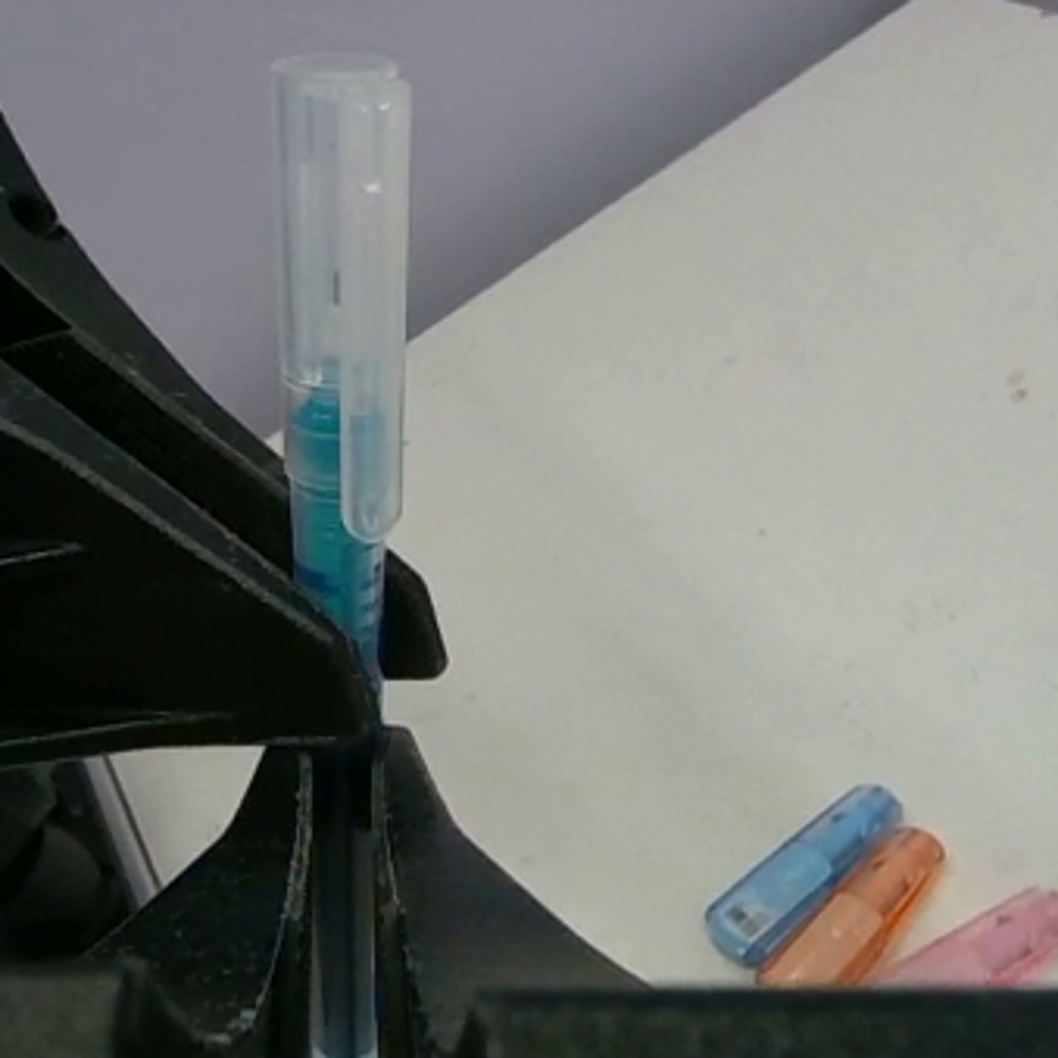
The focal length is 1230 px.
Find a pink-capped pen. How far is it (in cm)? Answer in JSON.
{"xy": [1018, 934], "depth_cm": 40.5}
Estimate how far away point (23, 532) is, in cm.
14.0
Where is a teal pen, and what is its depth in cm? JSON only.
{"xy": [341, 107], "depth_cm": 10.2}
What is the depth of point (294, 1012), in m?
0.07
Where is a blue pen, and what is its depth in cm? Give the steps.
Position in the image: (791, 881)
Edge pixels: (719, 948), (893, 795)
Span in pixels = sqrt((893 - 719)^2 + (948 - 795)^2) = 232 px
Physical span: about 8.7 cm
Depth = focal length * physical span / span in pixels = 1230 * 8.7 / 232 = 46.1 cm
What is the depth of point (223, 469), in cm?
14.7
